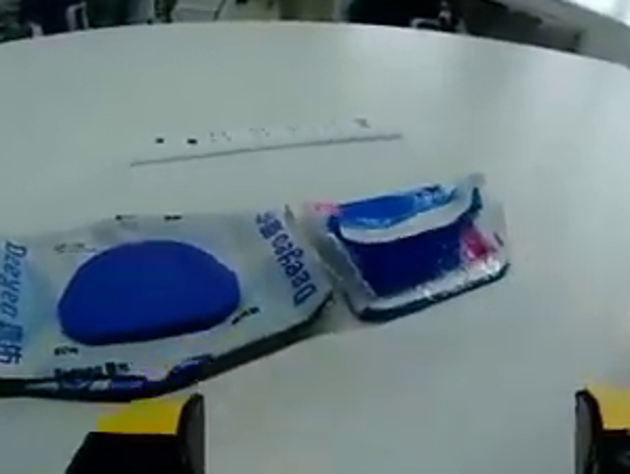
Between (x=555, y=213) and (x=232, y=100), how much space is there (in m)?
0.391

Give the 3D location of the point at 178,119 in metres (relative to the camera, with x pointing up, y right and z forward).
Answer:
(0.127, -0.154, 0.467)

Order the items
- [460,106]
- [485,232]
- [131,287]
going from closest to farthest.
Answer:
[131,287] < [485,232] < [460,106]

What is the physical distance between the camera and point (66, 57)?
0.621m

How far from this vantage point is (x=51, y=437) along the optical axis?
180mm

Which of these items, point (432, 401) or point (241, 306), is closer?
point (432, 401)

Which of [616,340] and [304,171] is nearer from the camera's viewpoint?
[616,340]

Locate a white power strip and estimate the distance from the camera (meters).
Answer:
(260, 137), 0.450 meters

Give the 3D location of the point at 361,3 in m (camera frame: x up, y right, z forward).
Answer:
(1.434, 0.253, 2.472)

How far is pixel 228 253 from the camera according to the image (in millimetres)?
290

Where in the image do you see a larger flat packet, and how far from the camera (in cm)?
[148, 298], 24.6 cm

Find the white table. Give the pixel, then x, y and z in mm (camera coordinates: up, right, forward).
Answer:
[502, 91], at (258, 329, 713)

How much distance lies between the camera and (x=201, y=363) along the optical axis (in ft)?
0.723

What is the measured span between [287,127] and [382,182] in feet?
0.442

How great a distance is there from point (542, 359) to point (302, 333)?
154 millimetres

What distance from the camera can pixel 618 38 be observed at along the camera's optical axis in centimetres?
188.7

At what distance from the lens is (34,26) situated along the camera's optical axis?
1.848 meters

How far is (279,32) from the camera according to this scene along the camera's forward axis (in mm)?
835

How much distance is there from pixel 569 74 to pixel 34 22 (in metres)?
2.462

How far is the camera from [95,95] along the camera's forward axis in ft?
1.651
